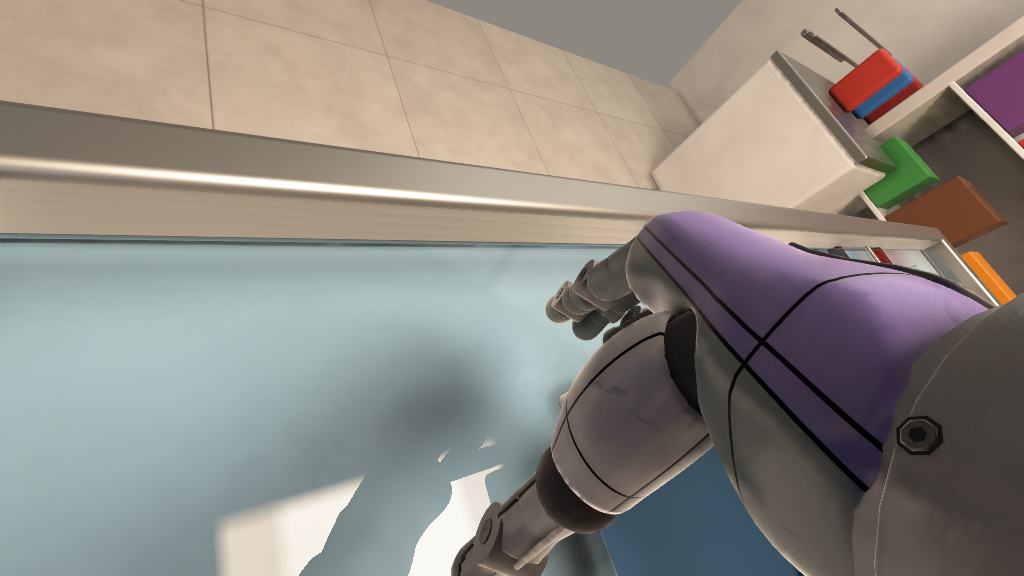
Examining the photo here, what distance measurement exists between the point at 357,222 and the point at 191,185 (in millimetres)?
80

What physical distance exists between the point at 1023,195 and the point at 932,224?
1.685 feet

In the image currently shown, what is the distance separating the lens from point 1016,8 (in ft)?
6.38

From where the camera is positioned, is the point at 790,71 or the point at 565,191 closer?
the point at 565,191

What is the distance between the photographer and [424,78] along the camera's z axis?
179.3 cm

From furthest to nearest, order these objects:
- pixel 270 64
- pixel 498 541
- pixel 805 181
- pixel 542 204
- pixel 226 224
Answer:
pixel 805 181 > pixel 270 64 > pixel 542 204 > pixel 226 224 > pixel 498 541

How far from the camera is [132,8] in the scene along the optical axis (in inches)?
49.51

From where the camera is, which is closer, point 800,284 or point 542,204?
point 800,284

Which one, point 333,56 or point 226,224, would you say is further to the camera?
point 333,56

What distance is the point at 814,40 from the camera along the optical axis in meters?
1.90

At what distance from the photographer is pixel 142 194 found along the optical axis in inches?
7.51

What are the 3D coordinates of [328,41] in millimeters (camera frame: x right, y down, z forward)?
(-675, -907, 1611)

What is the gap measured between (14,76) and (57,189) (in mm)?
1341

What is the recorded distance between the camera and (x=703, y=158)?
82.99 inches

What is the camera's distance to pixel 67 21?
113.7 cm

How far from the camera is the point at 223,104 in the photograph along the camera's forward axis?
124.6 centimetres

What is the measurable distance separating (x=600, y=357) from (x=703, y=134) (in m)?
2.32

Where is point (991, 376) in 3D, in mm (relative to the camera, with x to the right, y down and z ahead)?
(45, 8, 41)

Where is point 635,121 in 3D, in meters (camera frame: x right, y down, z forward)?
(0.746, -1.005, 2.645)

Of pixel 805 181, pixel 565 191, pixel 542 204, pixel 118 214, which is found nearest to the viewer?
pixel 118 214

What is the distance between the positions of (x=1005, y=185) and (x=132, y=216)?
2.87m

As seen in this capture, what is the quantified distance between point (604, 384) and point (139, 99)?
1511 mm

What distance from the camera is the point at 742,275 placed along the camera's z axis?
0.256 feet
